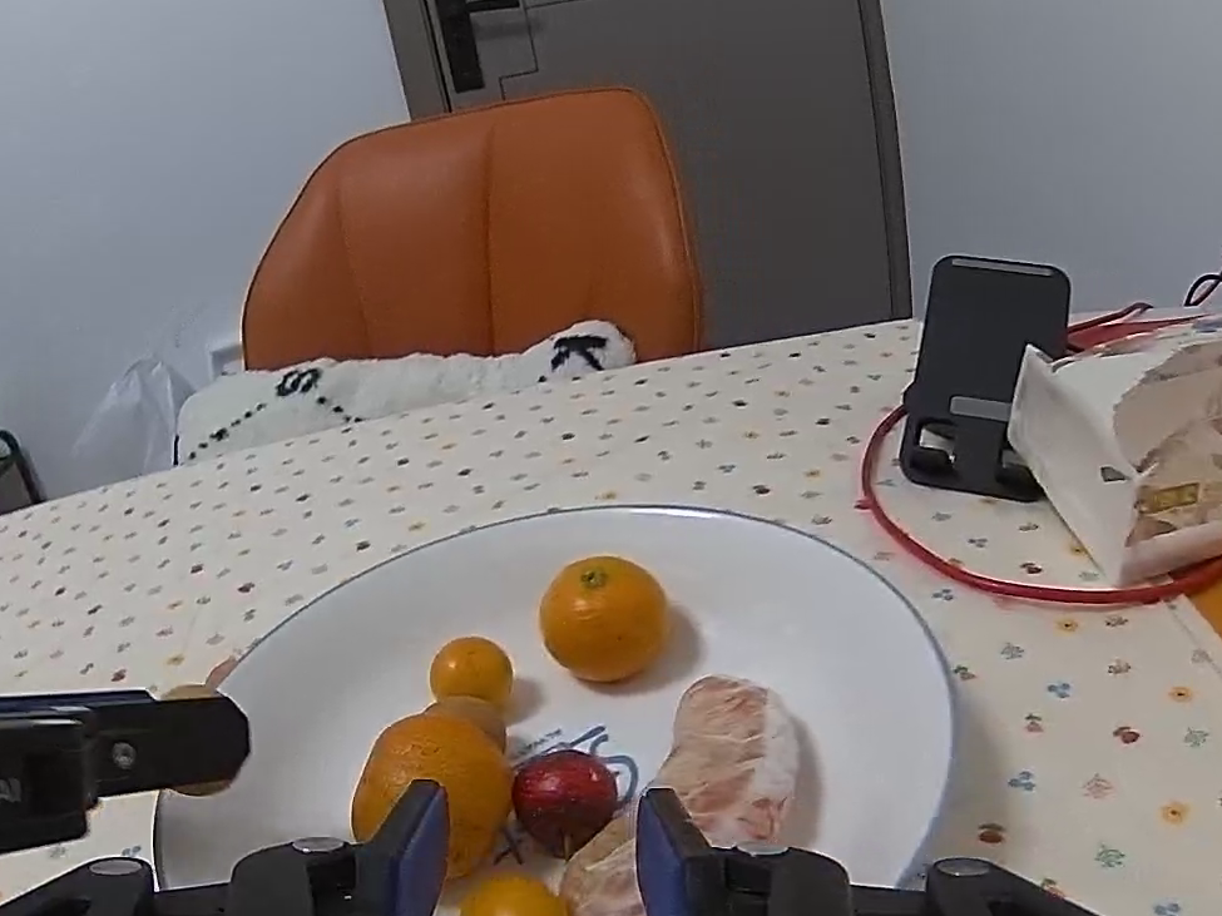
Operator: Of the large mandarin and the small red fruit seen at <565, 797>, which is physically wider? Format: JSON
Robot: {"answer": "large mandarin"}
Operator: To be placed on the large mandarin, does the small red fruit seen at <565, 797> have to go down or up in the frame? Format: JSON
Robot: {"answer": "up"}
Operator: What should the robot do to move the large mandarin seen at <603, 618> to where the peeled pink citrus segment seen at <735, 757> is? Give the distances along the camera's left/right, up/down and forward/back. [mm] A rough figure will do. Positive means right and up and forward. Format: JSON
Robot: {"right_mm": 29, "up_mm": -32, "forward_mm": -51}
